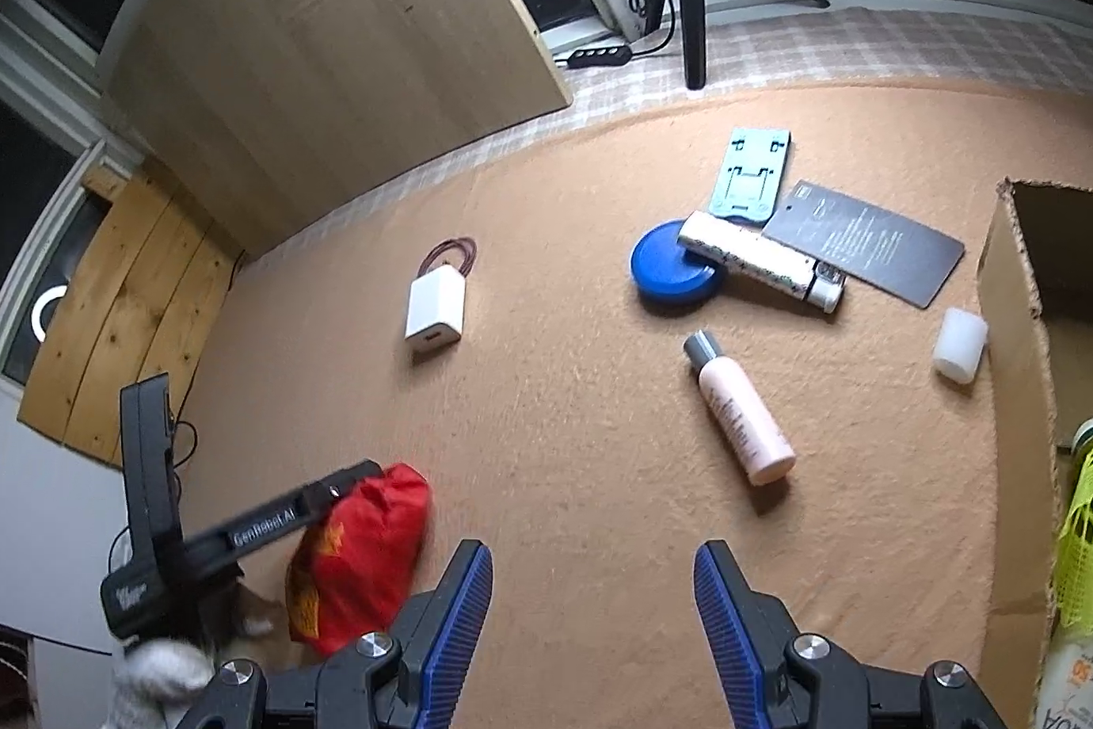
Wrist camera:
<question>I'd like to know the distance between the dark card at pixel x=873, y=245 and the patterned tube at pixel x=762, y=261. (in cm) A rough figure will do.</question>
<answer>~7 cm</answer>
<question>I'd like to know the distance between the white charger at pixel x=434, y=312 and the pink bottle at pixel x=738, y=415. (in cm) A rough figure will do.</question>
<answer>~20 cm</answer>
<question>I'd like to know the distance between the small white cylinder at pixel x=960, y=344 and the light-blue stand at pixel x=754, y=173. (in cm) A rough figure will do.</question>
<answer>~16 cm</answer>
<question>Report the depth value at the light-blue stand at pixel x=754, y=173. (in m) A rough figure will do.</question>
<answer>0.25 m from the camera.</answer>
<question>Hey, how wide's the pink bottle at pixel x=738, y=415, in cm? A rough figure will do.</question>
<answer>Approximately 2 cm.</answer>
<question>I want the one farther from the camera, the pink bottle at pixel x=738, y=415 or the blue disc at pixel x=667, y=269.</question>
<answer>I'd go with the blue disc.</answer>
